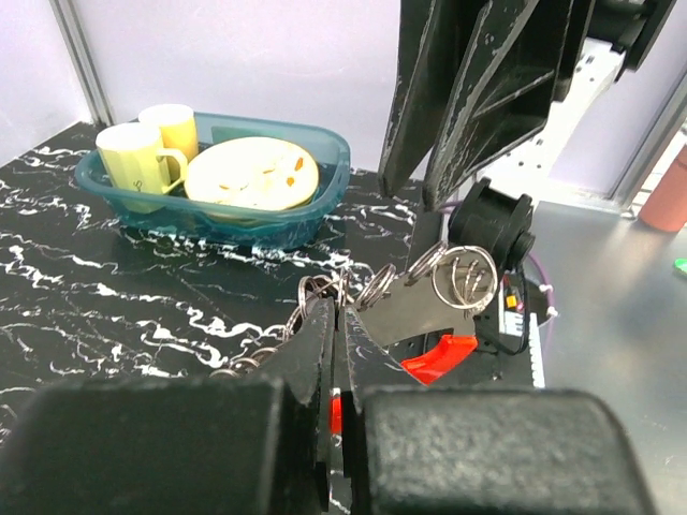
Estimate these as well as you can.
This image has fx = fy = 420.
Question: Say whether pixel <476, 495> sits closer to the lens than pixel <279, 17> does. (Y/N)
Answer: Y

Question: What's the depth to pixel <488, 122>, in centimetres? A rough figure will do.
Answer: That's 17 cm.

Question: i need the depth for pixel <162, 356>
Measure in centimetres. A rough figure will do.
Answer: Depth: 45 cm.

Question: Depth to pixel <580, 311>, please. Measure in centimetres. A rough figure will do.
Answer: Around 53 cm.

